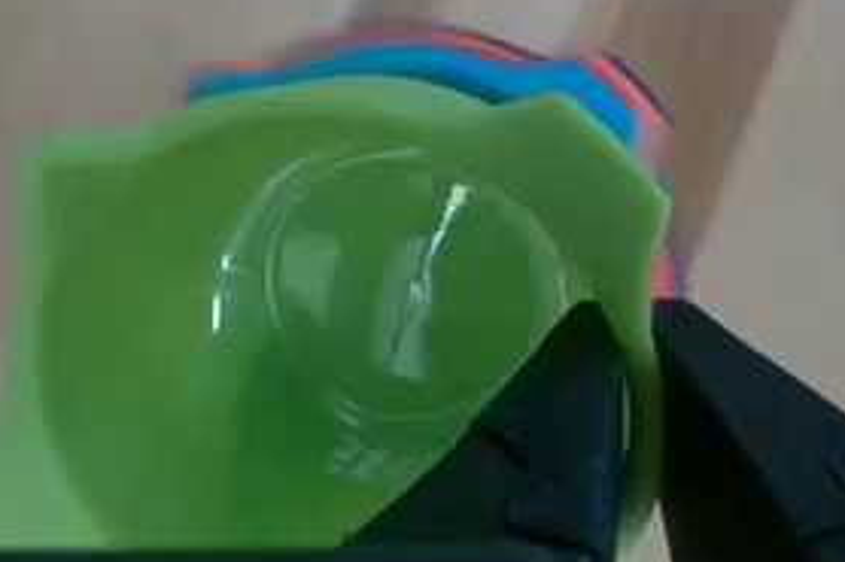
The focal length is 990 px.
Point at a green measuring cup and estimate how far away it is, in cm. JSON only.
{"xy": [317, 247], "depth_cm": 11.8}
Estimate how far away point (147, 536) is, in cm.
10.6
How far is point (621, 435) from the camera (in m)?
0.08
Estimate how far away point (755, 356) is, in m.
0.09
